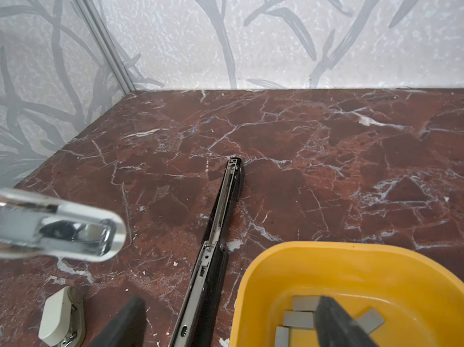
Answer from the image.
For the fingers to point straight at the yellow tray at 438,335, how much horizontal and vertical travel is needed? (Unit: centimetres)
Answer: 16.8 cm right, 11.0 cm down
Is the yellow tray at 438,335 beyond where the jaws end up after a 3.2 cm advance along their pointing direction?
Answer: yes
